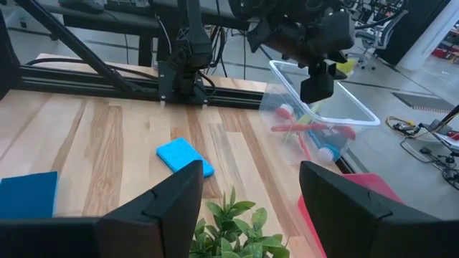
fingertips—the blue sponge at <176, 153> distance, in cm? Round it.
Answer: ~37 centimeters
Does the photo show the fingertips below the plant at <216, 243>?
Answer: no
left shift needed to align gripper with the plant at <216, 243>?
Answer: yes
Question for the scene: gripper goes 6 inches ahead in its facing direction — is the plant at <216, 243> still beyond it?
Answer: no
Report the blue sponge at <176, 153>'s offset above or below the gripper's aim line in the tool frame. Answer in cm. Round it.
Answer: 15 centimeters down
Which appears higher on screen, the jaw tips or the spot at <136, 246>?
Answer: the jaw tips
